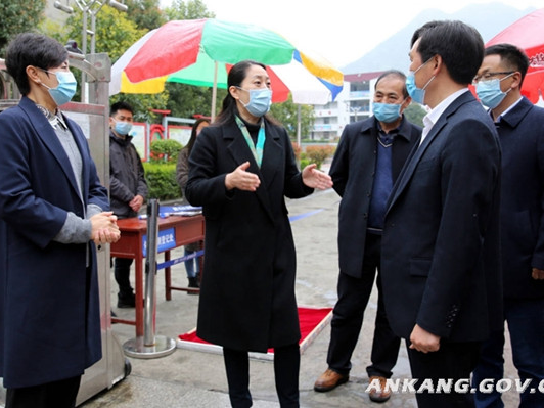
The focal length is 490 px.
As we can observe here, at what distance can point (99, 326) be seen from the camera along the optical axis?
6.91ft

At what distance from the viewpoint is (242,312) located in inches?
92.7

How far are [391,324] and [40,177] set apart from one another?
4.67ft

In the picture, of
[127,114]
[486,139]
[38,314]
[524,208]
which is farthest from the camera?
[127,114]

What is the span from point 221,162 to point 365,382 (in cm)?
179

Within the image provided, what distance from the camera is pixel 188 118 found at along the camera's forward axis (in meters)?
20.6

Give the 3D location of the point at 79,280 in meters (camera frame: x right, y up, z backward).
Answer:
(-0.77, -0.31, -1.96)

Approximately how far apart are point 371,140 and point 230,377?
63.9 inches

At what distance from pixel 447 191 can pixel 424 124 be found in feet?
1.14

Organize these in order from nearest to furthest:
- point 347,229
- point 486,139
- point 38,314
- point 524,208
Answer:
1. point 486,139
2. point 38,314
3. point 524,208
4. point 347,229

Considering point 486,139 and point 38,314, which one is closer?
point 486,139

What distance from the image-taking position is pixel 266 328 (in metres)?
2.34

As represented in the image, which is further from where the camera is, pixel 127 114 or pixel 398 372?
pixel 127 114

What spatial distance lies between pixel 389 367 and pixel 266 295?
120 cm

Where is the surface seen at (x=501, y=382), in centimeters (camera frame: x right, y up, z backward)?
(130, -101, -275)

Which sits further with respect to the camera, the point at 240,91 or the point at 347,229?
the point at 347,229

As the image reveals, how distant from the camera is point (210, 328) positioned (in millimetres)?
2412

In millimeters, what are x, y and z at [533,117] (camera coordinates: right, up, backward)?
(1279, 425, -2375)

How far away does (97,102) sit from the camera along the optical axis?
3024 mm

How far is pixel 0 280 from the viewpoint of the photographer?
1.88m

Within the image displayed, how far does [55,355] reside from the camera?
1.89 metres

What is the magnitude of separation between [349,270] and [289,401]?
0.90 metres

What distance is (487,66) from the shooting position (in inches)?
98.9
